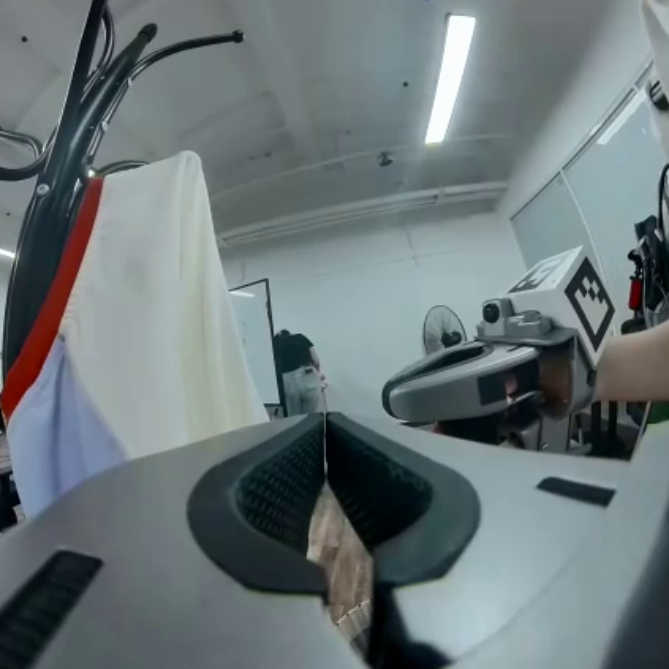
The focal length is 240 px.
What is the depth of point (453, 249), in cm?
307.7
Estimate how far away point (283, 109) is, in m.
2.330
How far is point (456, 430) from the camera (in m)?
0.145
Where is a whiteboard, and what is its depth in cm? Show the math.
Position in the image: (252, 302)
Edge pixels: (247, 285), (275, 404)
Span in pixels = sqrt((275 - 247)^2 + (404 - 285)^2) = 122 px
True span: about 88.9 cm
Depth = focal length * true span / span in pixels = 240 * 88.9 / 122 = 174.9 cm
